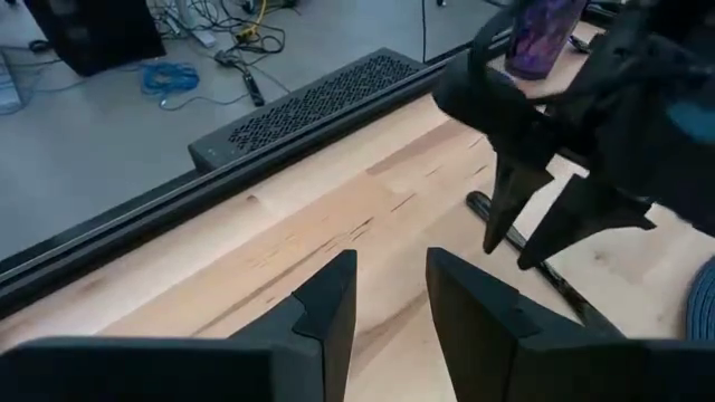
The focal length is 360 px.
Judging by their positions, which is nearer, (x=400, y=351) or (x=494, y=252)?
(x=400, y=351)

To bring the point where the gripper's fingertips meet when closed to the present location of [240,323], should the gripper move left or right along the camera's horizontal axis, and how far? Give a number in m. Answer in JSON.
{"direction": "left", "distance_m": 0.097}

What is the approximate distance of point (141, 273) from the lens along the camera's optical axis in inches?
11.27

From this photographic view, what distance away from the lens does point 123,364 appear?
3.4cm

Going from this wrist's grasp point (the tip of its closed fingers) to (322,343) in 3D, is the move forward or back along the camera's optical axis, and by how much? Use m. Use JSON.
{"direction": "back", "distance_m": 0.052}

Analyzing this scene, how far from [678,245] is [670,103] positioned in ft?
0.75

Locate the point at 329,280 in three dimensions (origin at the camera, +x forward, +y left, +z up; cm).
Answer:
(8.1, 0.7, -1.7)

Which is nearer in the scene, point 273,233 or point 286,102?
point 273,233

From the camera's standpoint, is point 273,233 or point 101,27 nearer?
point 273,233

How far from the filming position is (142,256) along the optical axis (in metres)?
0.30

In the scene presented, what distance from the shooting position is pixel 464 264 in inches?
3.63

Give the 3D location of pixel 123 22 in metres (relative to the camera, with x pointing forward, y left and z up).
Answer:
(1.982, 1.313, 1.009)

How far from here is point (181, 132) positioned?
172.9 cm

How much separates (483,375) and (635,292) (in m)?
0.29

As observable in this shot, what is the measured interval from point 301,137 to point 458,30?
8.355 feet

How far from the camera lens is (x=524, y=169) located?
8.10 inches

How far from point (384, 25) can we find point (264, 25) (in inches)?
33.36

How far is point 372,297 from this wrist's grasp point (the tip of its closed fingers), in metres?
0.17

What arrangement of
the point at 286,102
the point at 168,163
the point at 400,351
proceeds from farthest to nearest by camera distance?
1. the point at 168,163
2. the point at 286,102
3. the point at 400,351

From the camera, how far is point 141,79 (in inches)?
79.50

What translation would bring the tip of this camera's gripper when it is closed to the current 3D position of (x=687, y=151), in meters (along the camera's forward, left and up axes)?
(0.030, -0.118, 0.040)

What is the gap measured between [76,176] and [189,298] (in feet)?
5.50

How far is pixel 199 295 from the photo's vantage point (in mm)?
275

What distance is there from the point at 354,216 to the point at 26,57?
2842 millimetres

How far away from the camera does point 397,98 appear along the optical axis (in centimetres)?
43.1

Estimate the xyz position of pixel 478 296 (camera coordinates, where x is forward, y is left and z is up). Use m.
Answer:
(0.073, -0.024, -0.018)

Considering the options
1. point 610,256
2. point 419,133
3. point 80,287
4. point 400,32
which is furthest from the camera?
point 400,32
